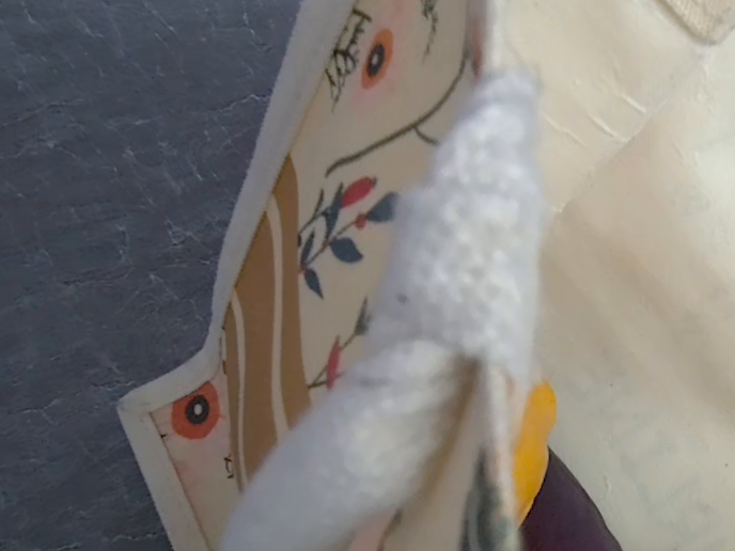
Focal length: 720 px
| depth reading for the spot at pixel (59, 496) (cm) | 35.1 |
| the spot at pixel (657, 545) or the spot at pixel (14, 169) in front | spot at pixel (657, 545) |
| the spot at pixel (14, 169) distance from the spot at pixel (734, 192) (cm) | 36.7 |
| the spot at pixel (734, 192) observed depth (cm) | 20.3 |
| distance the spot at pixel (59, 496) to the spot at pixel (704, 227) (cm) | 29.0 |
